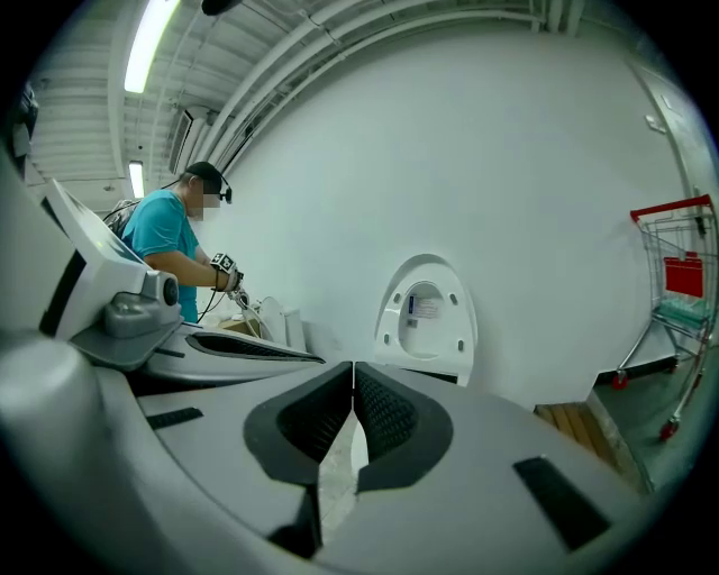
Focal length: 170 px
Prompt: What is the range offset of pixel 330,319 behind pixel 462,216 (cm)?
Response: 50 cm

Prompt: Which sits closer to the camera, pixel 512,259 or pixel 340,198, in this frame?
Response: Pixel 512,259

Prompt: So how much further back is pixel 390,161 than pixel 419,368, then (cm)?
Response: 15 cm

Prompt: Is pixel 337,190 less than 70 cm from the camera? (Y/N)
Response: N

